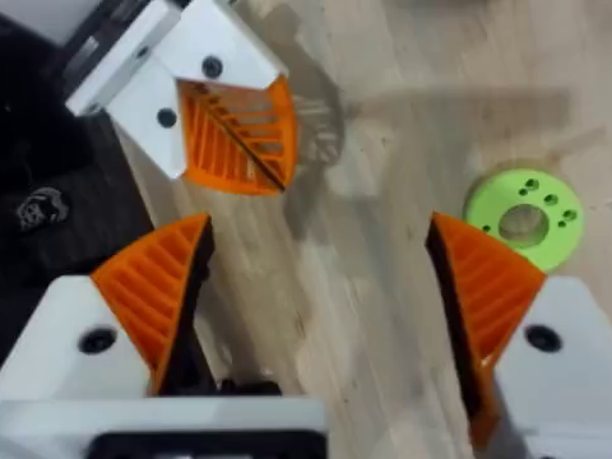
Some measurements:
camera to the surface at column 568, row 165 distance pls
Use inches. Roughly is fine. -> The surface at column 568, row 165 sits about 14 in away.
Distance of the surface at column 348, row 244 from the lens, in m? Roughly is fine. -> About 0.42 m.
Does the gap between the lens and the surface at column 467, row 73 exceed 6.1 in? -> Yep.
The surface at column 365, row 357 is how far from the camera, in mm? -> Close to 442 mm.
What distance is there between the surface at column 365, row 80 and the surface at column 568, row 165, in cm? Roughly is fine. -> Around 17 cm, point to point.
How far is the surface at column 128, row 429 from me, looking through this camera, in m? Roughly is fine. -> Roughly 0.09 m.
